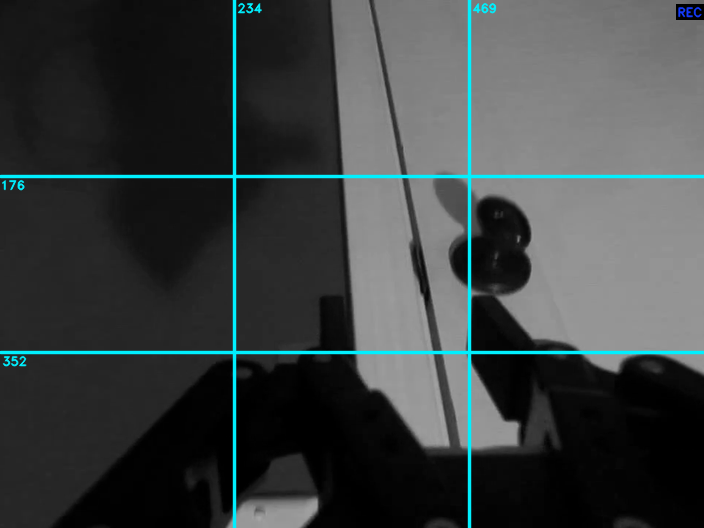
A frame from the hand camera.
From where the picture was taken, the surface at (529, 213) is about 0.505m away.
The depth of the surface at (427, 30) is 0.653m.
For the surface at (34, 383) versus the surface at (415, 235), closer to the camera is the surface at (34, 383).
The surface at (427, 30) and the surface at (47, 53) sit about 0.449m from each other.
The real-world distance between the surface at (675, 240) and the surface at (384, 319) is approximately 0.276m.
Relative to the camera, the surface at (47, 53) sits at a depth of 0.604m.
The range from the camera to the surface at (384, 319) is 0.428m.
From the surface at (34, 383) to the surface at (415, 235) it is 0.329m.
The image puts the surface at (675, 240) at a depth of 0.498m.
